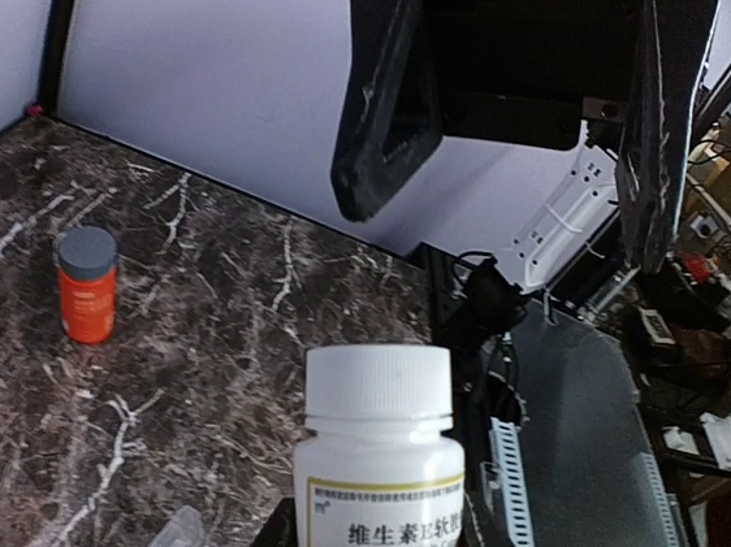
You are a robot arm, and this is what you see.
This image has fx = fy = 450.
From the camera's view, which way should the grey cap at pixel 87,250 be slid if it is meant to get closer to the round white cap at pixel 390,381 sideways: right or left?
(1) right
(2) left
1

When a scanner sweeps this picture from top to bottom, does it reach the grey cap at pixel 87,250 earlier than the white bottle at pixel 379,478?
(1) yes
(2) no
1

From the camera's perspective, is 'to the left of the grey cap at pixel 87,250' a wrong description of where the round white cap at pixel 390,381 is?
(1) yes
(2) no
1

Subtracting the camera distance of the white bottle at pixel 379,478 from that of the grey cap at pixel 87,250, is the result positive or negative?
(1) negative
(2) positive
2

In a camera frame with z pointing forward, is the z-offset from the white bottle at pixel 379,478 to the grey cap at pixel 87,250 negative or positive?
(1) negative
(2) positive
2

